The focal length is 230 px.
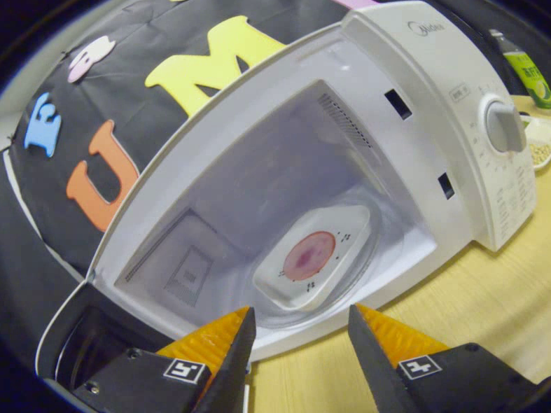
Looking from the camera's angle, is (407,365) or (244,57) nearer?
(407,365)

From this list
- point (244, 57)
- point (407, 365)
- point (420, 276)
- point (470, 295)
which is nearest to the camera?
point (407, 365)

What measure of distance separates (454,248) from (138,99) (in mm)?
712

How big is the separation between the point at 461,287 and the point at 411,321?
0.062 meters

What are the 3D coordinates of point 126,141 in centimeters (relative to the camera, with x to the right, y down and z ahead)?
(-39.5, -20.2, 47.4)

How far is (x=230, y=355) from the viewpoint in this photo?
81 millimetres

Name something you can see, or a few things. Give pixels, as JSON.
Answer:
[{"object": "microwave oven", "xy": [332, 175]}, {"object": "white dish", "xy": [314, 255]}]

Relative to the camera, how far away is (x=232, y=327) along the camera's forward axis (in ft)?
0.361

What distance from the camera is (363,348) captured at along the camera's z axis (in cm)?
9.1

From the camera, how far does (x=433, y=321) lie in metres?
0.139

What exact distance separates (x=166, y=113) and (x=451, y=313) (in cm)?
64.7

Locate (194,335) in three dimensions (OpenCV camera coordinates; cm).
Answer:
(-4.5, 7.7, 9.7)

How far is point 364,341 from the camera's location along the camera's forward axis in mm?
93

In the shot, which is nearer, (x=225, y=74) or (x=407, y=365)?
(x=407, y=365)

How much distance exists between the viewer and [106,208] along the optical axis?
1.656 ft

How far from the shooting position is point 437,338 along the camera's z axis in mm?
121

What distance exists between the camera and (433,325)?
13.5 cm

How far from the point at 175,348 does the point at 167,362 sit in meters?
0.023
